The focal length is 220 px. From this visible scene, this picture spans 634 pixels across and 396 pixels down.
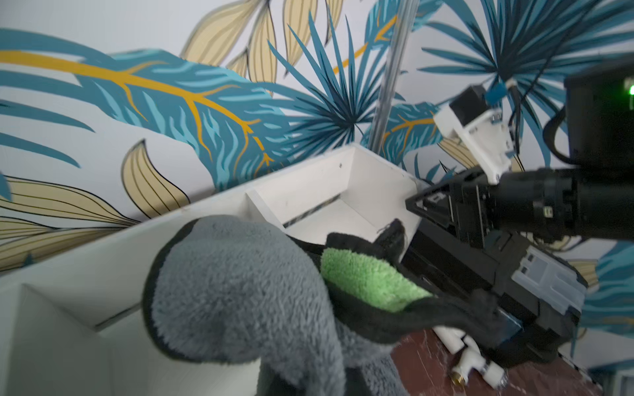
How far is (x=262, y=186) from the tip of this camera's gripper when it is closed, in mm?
199

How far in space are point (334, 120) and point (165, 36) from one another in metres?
0.408

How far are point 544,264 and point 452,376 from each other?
0.282m

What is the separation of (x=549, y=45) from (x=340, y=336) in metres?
0.621

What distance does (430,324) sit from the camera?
0.067 metres

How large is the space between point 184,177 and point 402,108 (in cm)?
61.4

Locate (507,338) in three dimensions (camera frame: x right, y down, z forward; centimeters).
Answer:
(36.4, 25.3, 42.1)

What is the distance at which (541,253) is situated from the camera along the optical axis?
0.466 meters

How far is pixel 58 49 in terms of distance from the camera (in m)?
0.272

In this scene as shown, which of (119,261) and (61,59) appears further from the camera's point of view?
(61,59)

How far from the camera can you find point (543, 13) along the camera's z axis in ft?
1.319

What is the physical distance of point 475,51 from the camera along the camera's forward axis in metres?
0.494

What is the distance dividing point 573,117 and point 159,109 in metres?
0.499

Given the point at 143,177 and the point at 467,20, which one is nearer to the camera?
the point at 143,177

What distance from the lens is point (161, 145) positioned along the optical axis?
1.287 feet

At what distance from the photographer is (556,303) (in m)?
0.388

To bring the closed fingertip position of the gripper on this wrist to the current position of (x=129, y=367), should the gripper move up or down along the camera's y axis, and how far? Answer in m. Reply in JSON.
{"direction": "down", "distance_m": 0.108}

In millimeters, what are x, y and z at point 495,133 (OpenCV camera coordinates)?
(183, -61, 226)

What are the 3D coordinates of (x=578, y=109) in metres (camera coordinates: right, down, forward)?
(0.188, -0.059, 0.159)

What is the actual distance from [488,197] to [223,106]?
0.439 meters

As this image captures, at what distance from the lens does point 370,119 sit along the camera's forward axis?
73.1cm

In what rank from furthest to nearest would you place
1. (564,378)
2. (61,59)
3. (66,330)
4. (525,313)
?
1. (564,378)
2. (525,313)
3. (61,59)
4. (66,330)

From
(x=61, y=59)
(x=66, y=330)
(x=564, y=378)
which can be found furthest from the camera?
(x=564, y=378)

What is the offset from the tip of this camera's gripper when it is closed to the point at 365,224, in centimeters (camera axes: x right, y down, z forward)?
(8.7, -0.4, 29.8)

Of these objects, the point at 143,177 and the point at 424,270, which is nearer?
the point at 143,177

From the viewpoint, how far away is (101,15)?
0.280m

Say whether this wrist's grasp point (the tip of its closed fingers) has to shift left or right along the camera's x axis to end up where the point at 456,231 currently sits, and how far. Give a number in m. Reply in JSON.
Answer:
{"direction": "right", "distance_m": 0.158}
